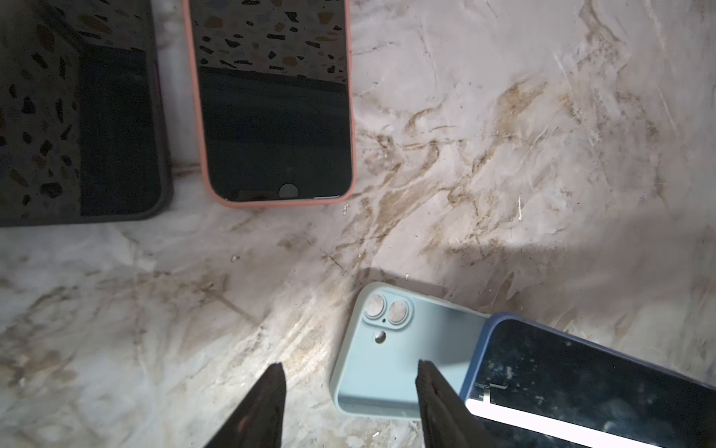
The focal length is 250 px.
- Want the black case at x=78, y=116 closer to the image centre? Push it from which side, right or left? Answer in JSON.
- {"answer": "left"}
- Is less or more of the black case at x=78, y=116 found on the photo's left half than on its right half? Answer in JSON.
- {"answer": "more"}
